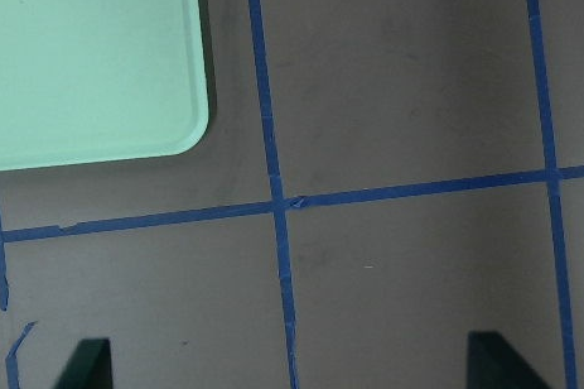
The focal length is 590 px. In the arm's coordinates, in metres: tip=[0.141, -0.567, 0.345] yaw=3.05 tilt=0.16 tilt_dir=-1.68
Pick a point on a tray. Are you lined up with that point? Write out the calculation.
Tray: pixel (19, 25)
Spot straight below the gripper: (259, 226)
Error right in the picture ≈ -0.203 m
Error up in the picture ≈ 0.175 m
Picture right, in the arm's axes = (cos(yaw), sin(yaw)) = (cos(3.05), sin(3.05)) = (-0.996, 0.091)
Picture up, in the arm's axes = (-sin(yaw), cos(yaw)) = (-0.091, -0.996)
Move = error right * picture right + error up * picture up = -0.203 * (-0.996, 0.091) + 0.175 * (-0.091, -0.996) = (0.186, -0.193) m
New position = tip + move = (0.141, -0.567) + (0.186, -0.193) = (0.327, -0.760) m
Distance to move = sqrt(0.186^2 + (-0.193)^2) = 0.268 m
Lined up (within 0.02 m)? 0.268 >= 0.02, so no
